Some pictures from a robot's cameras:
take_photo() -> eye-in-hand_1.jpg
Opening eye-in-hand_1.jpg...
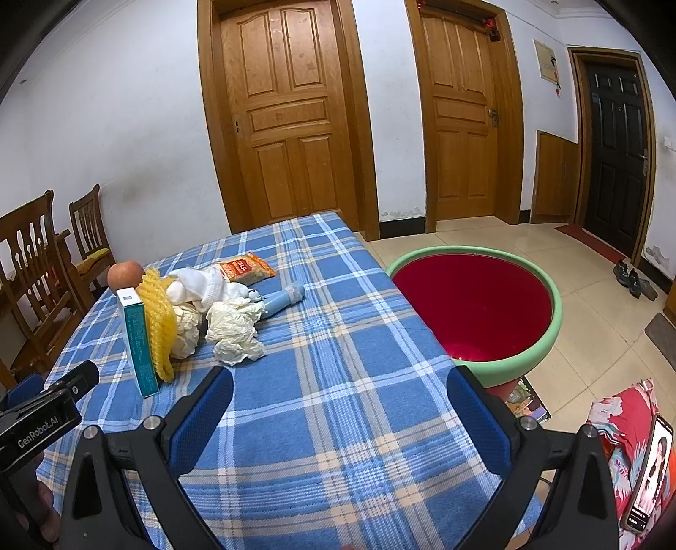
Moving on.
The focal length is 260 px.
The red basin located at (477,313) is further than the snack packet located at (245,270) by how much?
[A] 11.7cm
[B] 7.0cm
A

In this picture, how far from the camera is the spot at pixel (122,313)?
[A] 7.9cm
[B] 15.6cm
B

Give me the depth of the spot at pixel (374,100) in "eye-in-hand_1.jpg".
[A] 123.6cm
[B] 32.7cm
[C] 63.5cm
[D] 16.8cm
A

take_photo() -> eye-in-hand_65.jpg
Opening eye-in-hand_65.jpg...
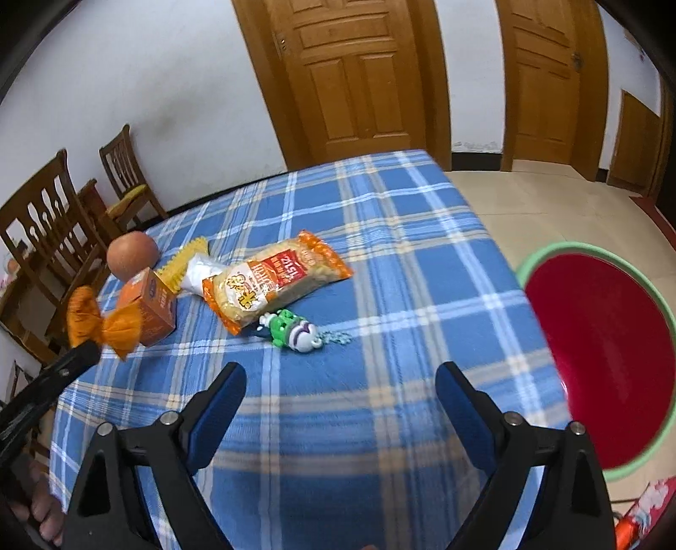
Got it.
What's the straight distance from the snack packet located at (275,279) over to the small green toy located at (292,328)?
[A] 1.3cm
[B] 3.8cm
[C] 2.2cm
B

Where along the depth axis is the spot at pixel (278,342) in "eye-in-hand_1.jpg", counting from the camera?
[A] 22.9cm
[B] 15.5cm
A

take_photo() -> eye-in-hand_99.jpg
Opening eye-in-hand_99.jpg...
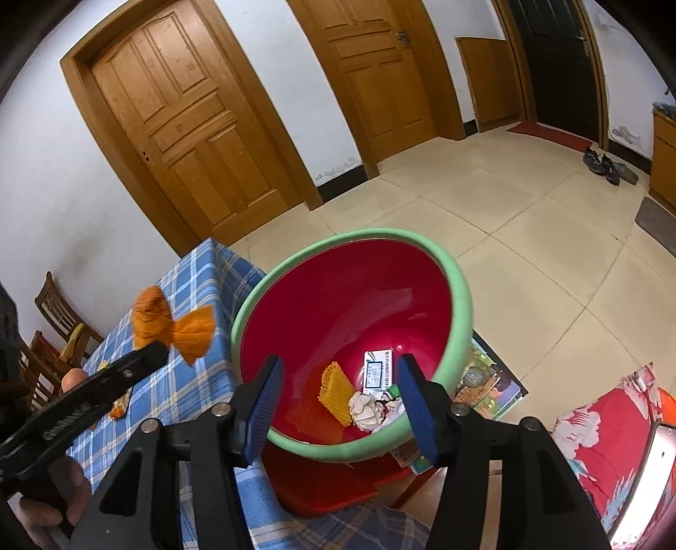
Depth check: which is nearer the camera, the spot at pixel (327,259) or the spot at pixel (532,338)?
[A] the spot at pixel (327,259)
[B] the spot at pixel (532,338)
A

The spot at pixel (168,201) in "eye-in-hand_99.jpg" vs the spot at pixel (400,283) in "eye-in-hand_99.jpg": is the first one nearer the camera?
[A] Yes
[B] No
B

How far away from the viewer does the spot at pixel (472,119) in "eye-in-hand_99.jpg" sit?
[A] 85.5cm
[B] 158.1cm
B

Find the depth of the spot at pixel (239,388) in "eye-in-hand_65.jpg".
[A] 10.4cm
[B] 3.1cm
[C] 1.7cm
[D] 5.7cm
A

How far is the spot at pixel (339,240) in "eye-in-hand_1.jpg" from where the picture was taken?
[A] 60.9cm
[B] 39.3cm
B

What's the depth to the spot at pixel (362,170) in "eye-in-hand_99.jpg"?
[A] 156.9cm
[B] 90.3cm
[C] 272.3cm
A

